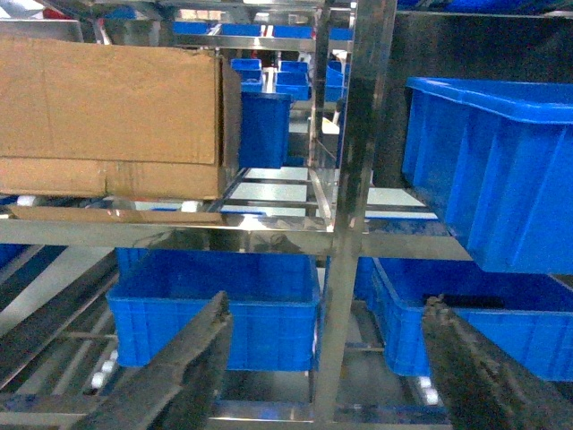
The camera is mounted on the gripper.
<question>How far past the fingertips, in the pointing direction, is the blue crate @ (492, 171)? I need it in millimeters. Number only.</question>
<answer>264</answer>
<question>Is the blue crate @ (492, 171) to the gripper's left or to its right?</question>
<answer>right</answer>
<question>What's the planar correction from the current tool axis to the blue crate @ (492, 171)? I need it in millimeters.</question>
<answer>190 to the right, 66 down</answer>
